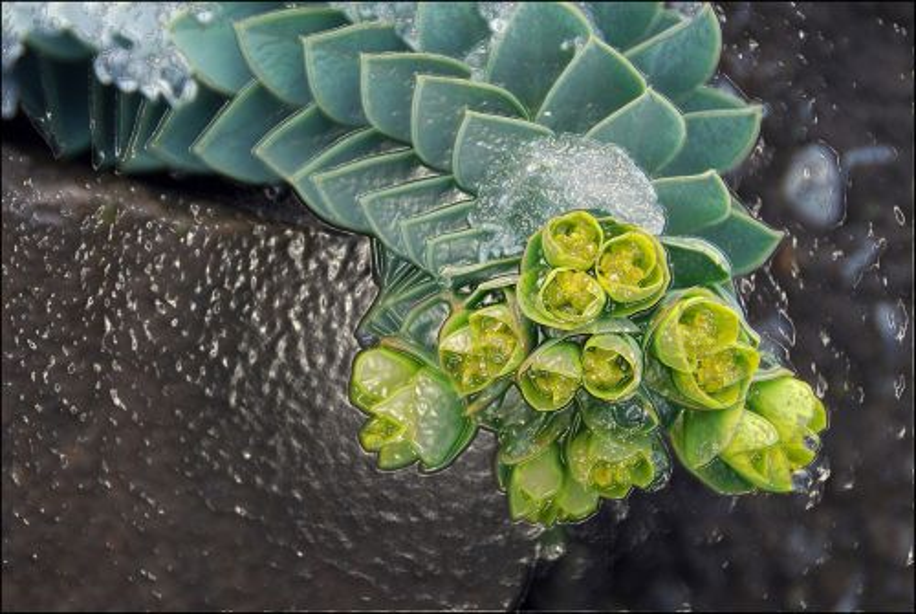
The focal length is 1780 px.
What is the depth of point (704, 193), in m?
0.225
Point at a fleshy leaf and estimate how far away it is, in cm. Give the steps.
Location: (363, 182)
Opposite edges: (325, 206), (418, 158)
Apparent span = sqrt((418 - 325)^2 + (206 - 158)^2) = 105 px
Actual span ≈ 1.4 cm
Depth = focal length * actual span / apparent span = 1780 * 1.4 / 105 = 23.7 cm
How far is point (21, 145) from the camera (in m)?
0.274
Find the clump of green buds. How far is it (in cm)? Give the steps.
Location: (588, 380)
Opposite edges: (354, 365), (819, 402)
Apparent span = sqrt((819 - 354)^2 + (402 - 365)^2) = 466 px
Actual span ≈ 5.4 cm
Depth = focal length * actual span / apparent span = 1780 * 5.4 / 466 = 20.6 cm
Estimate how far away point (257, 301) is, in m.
0.272
